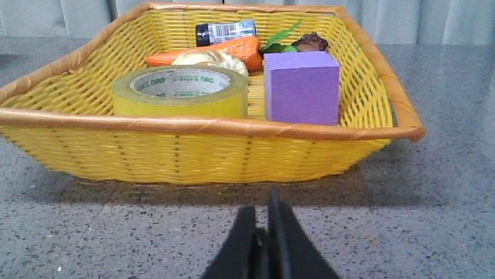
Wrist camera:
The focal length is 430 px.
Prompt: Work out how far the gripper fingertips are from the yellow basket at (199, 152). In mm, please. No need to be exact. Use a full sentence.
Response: The distance from the fingertips to the yellow basket is 177 millimeters.

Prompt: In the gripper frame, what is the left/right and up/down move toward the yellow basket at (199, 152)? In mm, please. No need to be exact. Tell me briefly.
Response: Move 43 millimeters left and 51 millimeters down.

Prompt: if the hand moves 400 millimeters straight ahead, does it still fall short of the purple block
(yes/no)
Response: No

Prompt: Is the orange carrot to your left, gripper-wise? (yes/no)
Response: Yes

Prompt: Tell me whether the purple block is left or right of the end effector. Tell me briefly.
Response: The purple block lies to the gripper's right.

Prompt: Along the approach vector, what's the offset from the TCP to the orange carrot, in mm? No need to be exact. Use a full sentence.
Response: Along the tool axis, the orange carrot sits beyond the tool tip by 346 millimeters.

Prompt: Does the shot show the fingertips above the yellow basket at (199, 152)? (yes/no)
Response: No.

